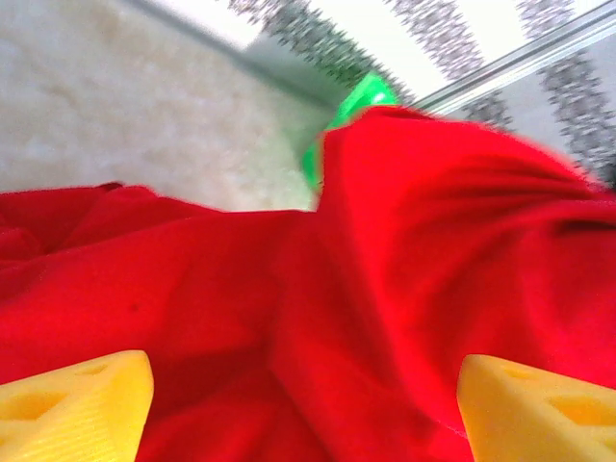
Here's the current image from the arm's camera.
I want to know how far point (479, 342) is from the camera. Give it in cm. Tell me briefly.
Point (479, 342) lies at roughly 11.8 centimetres from the camera.

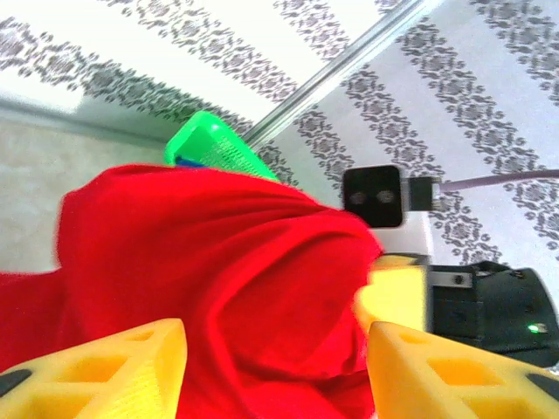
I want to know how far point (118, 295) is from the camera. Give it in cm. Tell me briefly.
Point (118, 295) lies at roughly 14.1 centimetres from the camera.

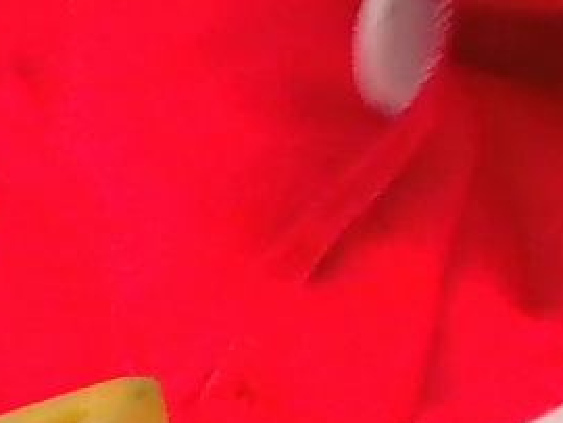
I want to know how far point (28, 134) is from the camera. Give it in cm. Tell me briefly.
Point (28, 134) lies at roughly 19.8 centimetres from the camera.

